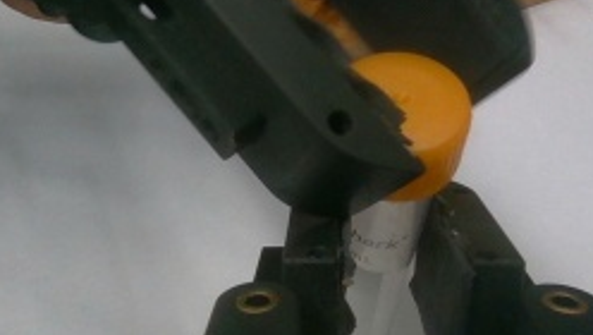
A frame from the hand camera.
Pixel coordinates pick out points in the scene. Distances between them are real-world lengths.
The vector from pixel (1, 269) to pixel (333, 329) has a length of 196 millimeters.
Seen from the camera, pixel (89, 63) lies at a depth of 300 millimeters.
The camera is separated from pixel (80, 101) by 282 millimeters.
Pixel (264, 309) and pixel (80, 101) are 246 millimeters apart.
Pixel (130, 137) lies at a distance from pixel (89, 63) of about 64 millimeters.
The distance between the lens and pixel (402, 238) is 93 millimeters.
